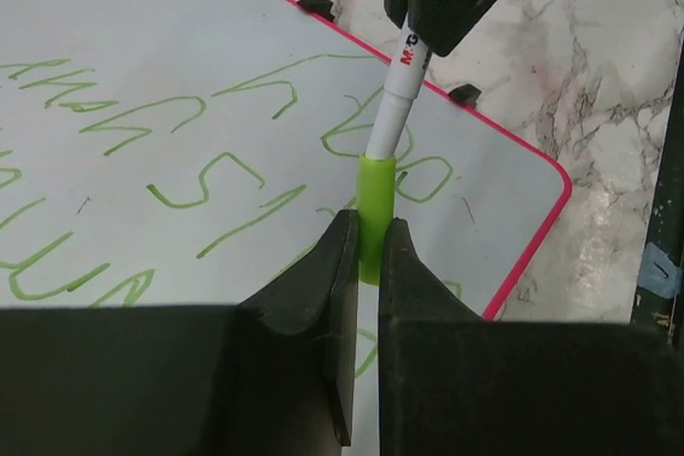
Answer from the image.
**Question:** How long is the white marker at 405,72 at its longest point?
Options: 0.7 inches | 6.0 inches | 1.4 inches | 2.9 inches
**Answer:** 1.4 inches

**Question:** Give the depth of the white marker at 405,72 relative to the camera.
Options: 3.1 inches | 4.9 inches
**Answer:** 4.9 inches

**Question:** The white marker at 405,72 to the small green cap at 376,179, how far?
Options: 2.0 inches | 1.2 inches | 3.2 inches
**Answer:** 1.2 inches

